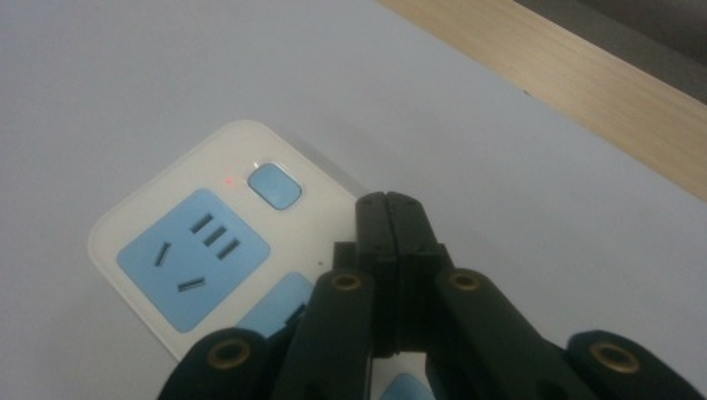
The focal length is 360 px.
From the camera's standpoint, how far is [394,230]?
8.7 centimetres

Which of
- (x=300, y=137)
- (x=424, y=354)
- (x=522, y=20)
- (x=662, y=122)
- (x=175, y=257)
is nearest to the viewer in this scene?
(x=424, y=354)

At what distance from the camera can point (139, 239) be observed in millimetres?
111

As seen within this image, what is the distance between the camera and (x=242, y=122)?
135 mm

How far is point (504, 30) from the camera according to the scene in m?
0.24

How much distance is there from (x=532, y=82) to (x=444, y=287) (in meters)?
0.20

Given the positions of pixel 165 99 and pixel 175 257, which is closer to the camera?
pixel 175 257

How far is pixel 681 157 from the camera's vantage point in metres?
0.21

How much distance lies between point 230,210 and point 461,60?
150mm

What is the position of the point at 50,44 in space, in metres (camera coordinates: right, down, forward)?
(-0.153, -0.079, 0.183)

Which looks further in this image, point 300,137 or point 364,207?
point 300,137

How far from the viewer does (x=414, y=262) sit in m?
0.08

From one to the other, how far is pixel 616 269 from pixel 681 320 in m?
0.03

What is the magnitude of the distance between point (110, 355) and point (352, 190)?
106 mm

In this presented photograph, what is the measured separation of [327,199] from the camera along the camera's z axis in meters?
0.12

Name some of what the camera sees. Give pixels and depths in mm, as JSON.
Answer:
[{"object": "blue button", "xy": [274, 184], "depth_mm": 123}]

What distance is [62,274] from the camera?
133 millimetres

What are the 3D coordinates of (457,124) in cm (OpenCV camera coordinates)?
(5.1, -3.7, 17.8)
